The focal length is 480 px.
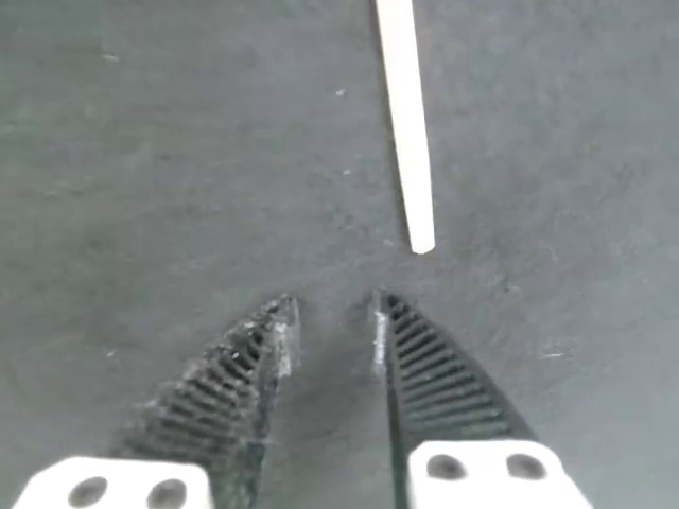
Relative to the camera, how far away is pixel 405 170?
4.67 inches

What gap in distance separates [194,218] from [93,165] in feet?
0.08

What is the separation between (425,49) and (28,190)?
92mm

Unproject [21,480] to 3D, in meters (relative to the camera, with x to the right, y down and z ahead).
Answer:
(-0.088, 0.066, 0.135)

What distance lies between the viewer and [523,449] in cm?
7.8

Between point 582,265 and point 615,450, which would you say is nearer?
point 582,265

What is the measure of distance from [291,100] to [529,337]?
4.08 inches

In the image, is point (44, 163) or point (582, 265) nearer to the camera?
point (44, 163)

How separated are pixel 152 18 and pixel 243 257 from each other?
0.182 feet

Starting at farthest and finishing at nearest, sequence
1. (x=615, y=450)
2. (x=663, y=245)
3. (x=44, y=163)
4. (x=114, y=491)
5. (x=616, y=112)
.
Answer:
(x=615, y=450) > (x=663, y=245) > (x=616, y=112) > (x=44, y=163) > (x=114, y=491)

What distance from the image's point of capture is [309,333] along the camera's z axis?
0.14 metres

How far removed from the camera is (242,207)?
0.12m

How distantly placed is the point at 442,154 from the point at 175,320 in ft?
0.26

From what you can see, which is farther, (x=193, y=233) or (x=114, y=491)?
(x=193, y=233)

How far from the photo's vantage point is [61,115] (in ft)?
0.32

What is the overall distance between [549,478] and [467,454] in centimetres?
1.2

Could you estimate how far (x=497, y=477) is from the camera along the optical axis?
7.4 centimetres

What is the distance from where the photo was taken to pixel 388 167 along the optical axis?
118 mm

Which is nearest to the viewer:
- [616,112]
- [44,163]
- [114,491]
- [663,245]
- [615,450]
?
[114,491]

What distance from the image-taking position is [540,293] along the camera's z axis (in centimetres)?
14.5

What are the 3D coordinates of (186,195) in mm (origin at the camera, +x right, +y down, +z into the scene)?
(-34, -12, 111)

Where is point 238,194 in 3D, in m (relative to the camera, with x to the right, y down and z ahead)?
(-0.023, -0.012, 0.113)

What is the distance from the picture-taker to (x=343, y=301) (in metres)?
0.13
